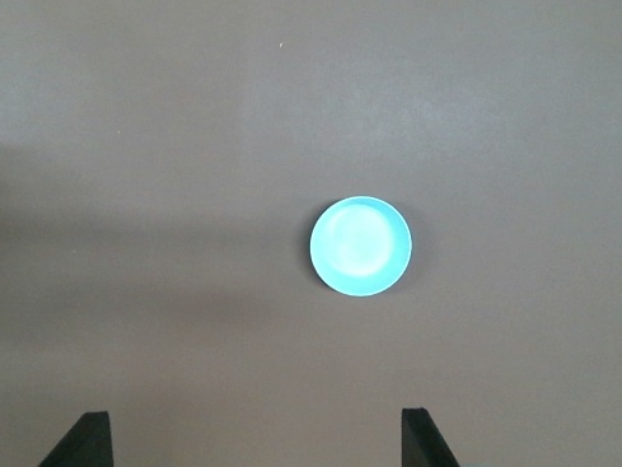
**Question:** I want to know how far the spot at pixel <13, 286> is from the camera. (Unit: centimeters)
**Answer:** 64.7 centimeters.

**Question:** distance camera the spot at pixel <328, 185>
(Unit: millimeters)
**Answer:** 628 millimeters.

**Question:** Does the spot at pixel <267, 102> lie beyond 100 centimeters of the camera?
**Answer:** No.

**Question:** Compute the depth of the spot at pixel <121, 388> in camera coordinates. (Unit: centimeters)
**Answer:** 67.0 centimeters.

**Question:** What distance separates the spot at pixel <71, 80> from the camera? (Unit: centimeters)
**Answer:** 60.6 centimeters.

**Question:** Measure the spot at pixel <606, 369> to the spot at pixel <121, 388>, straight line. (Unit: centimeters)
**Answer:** 65.8 centimeters.

